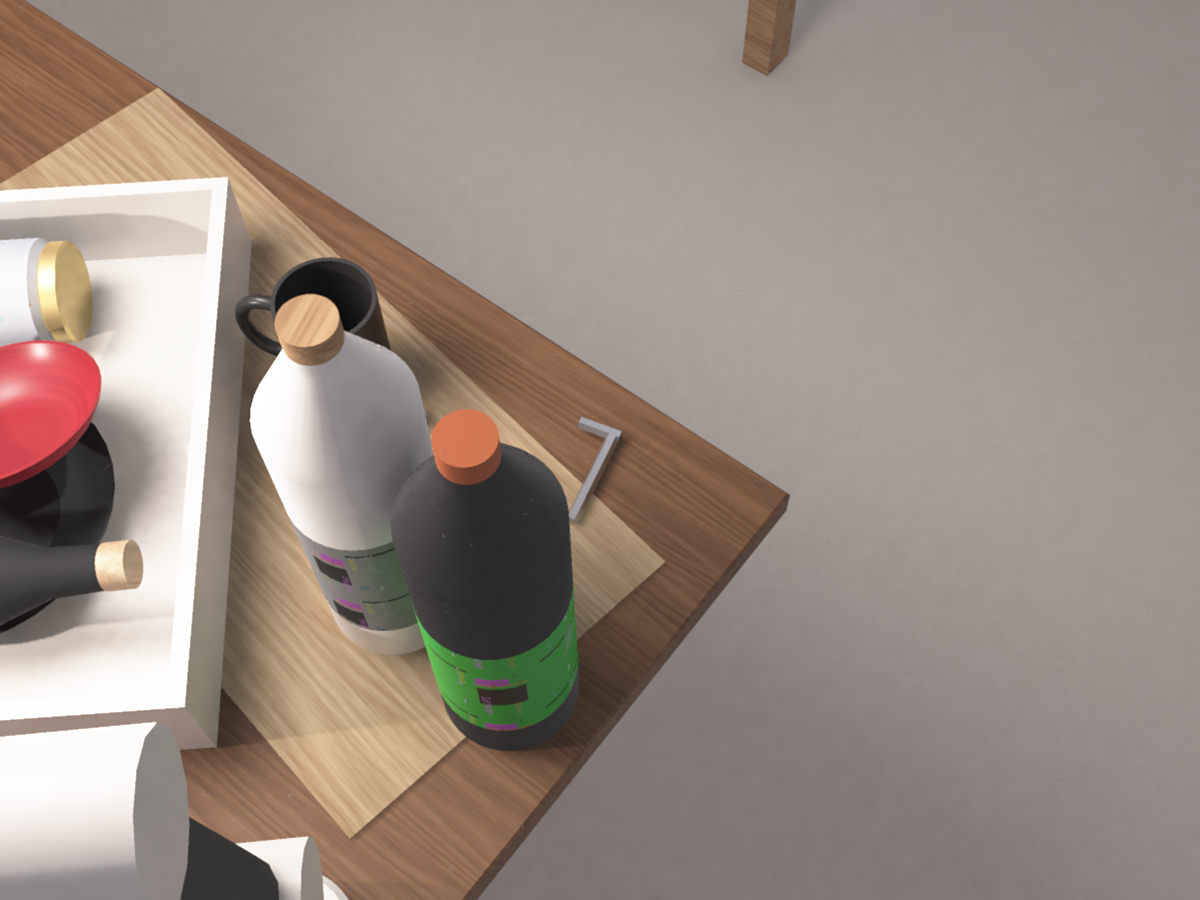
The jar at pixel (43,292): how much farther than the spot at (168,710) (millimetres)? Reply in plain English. Taking the spot at (168,710) as the reference, the jar at pixel (43,292) is farther away by 150 mm.
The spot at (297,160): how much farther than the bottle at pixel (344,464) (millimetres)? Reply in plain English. Taking the bottle at pixel (344,464) as the reference, the spot at (297,160) is farther away by 1532 mm.
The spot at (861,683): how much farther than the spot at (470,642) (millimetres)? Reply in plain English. Taking the spot at (470,642) as the reference, the spot at (861,683) is farther away by 1063 mm.
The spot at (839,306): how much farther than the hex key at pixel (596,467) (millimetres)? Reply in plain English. Taking the hex key at pixel (596,467) as the reference, the spot at (839,306) is farther away by 1115 mm.
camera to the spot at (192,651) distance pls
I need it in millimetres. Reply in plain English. The distance from the camera to the spot at (192,651) comes out to 821 mm.
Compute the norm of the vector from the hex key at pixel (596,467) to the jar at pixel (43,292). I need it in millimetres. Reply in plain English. The distance separating the hex key at pixel (596,467) and the jar at pixel (43,292) is roughly 400 mm.
